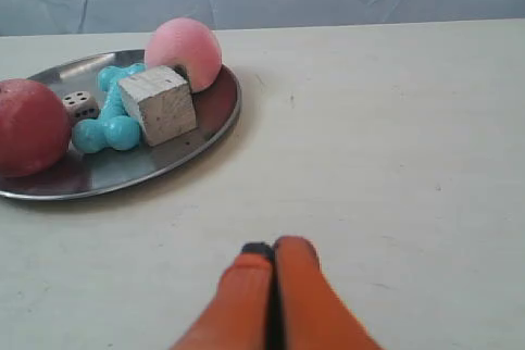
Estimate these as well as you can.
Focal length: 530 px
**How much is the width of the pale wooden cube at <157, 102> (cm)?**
It measures about 5.9 cm.

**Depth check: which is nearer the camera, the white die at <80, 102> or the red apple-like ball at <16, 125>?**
It looks like the red apple-like ball is nearer.

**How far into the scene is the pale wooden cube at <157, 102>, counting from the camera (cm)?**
Looks like 46.9 cm.

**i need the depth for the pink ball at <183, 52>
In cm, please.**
52.5 cm.

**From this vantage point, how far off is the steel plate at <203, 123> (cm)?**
Approximately 51.1 cm.

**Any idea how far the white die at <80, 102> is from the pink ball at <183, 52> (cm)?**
Close to 10.9 cm.

